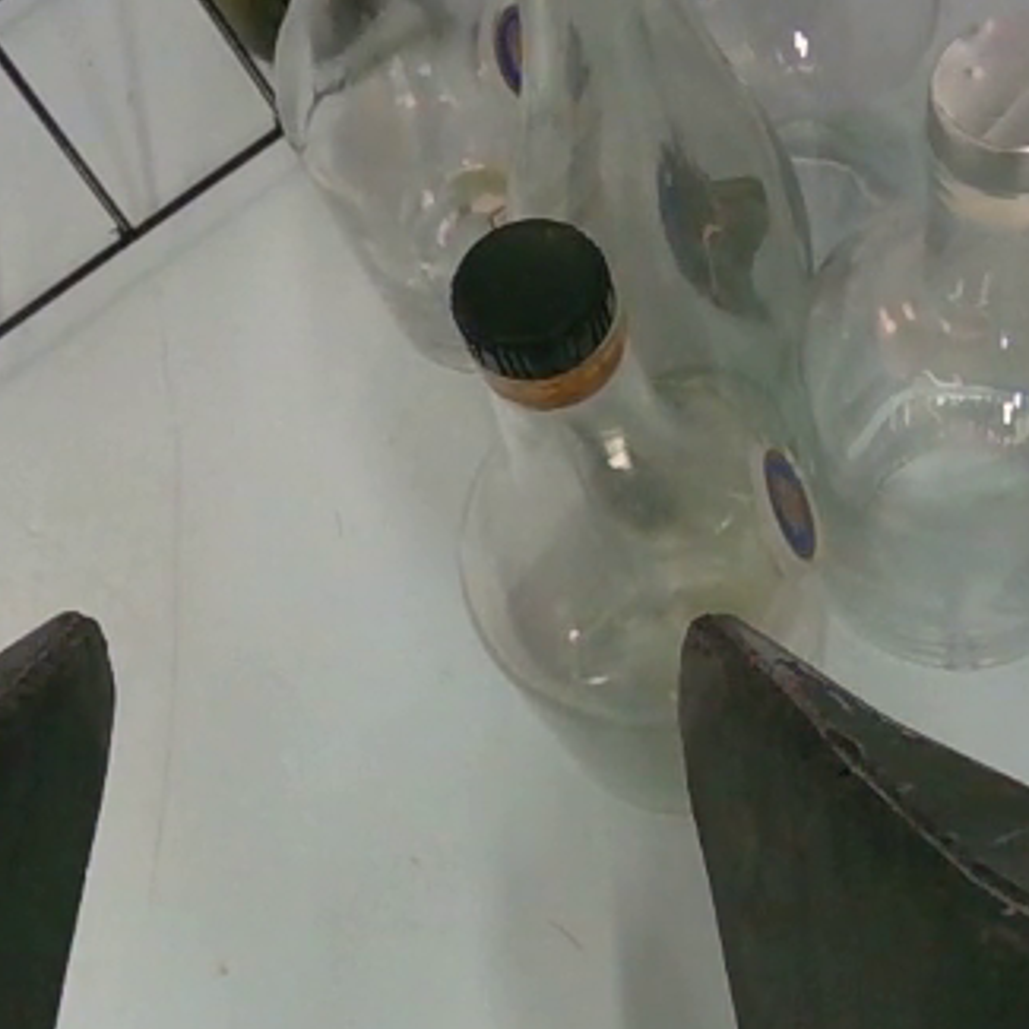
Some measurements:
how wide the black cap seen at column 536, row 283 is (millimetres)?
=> That'd be about 28 mm.
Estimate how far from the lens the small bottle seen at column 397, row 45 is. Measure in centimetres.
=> The small bottle seen at column 397, row 45 sits about 39.2 cm away.
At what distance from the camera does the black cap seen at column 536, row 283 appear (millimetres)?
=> Its depth is about 236 mm.
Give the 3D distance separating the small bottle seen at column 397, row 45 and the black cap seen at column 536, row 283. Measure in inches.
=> Roughly 7.2 in.
